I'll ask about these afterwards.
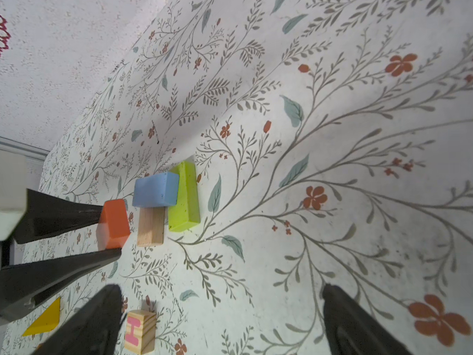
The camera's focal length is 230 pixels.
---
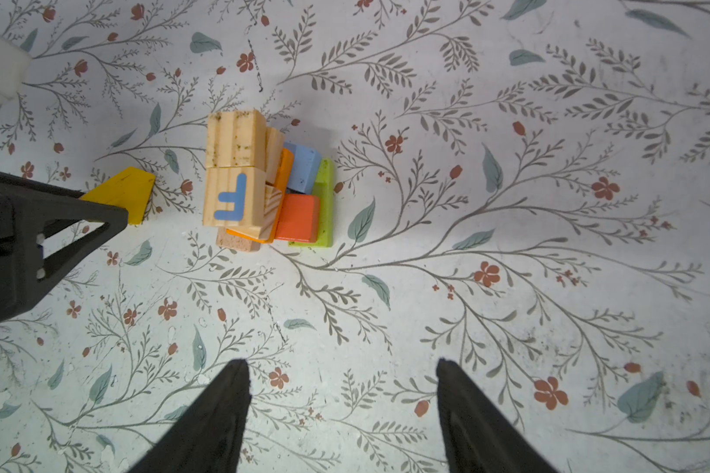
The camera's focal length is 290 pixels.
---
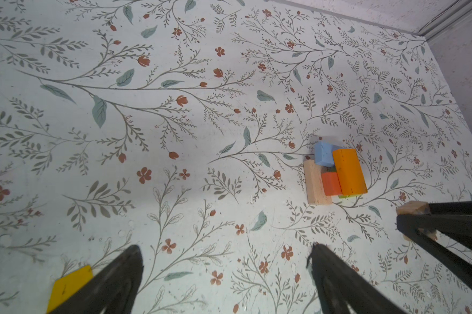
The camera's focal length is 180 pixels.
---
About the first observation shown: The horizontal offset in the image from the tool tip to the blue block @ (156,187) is 6.3 centimeters to the left.
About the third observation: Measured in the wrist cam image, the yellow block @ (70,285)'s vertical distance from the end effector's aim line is 8.4 centimeters down.
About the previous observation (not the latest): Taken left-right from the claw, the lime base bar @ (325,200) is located 1.1 centimeters to the left.
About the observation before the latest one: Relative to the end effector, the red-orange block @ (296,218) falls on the left.
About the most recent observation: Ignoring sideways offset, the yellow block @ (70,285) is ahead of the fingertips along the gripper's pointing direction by 3.4 centimeters.
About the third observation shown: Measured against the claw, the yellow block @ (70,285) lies left.
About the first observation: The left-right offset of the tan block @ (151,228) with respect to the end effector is 7.3 centimeters to the left.
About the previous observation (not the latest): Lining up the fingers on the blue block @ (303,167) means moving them 2.4 centimeters to the left and 2.4 centimeters up.
